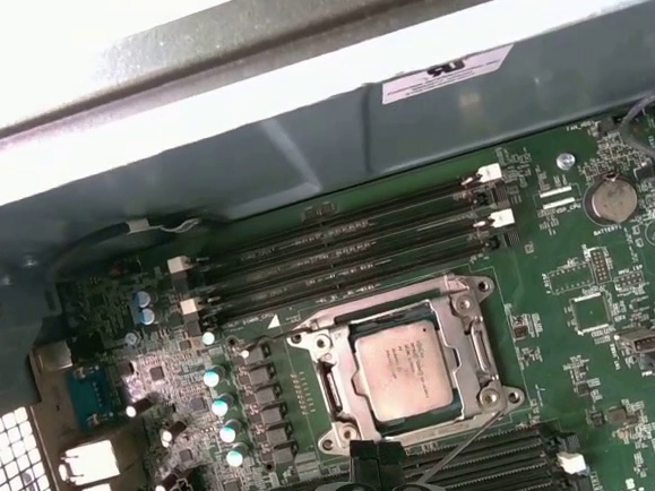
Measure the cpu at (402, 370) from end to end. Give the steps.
True size ≈ 4.4 cm
Edges: (392, 327), (413, 416)
Size in pixels = √((413 - 392)² + (416 - 327)²) = 91 px
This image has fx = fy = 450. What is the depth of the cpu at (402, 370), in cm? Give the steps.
Distance = focal length · true size / size in pixels = 450 · 4.4 / 91 = 21.8 cm
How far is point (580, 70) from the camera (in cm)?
13.6
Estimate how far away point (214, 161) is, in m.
0.129
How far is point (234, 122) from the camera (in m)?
0.069
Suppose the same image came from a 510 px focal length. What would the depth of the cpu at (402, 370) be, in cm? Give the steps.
Distance = focal length · true size / size in pixels = 510 · 4.4 / 91 = 24.7 cm
